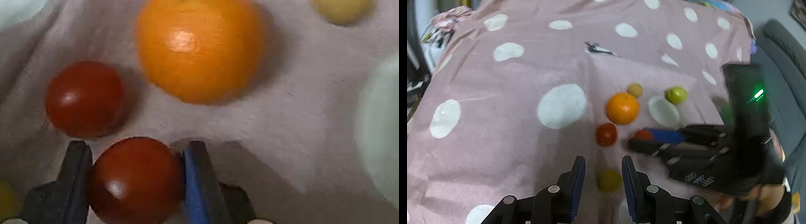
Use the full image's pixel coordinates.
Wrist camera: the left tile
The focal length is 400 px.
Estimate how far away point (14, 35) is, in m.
0.161
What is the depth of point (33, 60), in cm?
15.2
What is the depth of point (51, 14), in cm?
15.5
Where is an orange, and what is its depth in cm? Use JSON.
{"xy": [200, 37], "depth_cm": 12.5}
